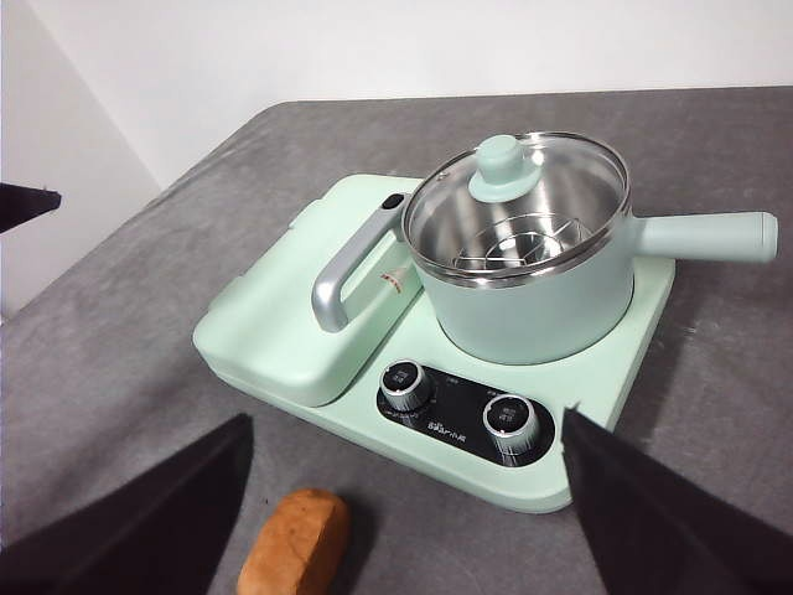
Q: Right or left: which way to slide the gripper toward the lid seen at (524, 205)?
A: right
